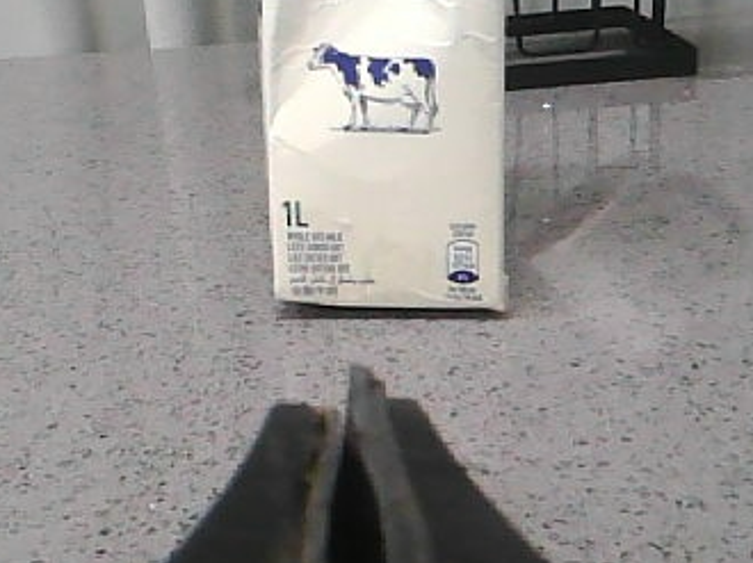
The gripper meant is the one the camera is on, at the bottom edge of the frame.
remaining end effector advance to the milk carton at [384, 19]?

226 mm

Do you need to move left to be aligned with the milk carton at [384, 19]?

no

